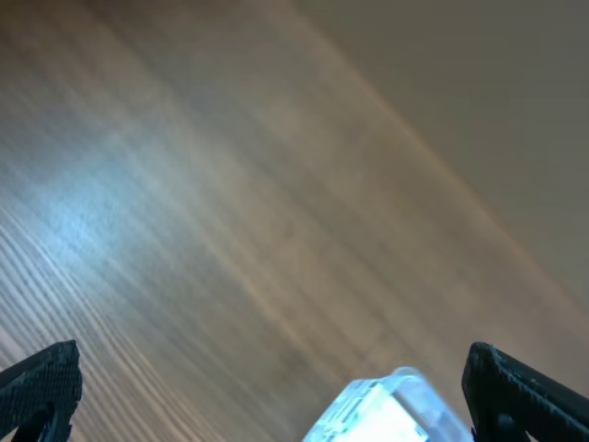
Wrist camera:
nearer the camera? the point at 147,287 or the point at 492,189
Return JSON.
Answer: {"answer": "point at 147,287"}
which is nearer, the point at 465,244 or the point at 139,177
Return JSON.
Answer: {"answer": "point at 139,177"}
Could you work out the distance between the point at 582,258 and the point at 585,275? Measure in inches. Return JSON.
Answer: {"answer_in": 1.3}
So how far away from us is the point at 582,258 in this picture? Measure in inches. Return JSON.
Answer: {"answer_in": 23.0}
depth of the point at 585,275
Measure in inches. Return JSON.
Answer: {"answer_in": 23.5}
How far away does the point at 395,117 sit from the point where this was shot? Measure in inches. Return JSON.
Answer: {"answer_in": 24.5}
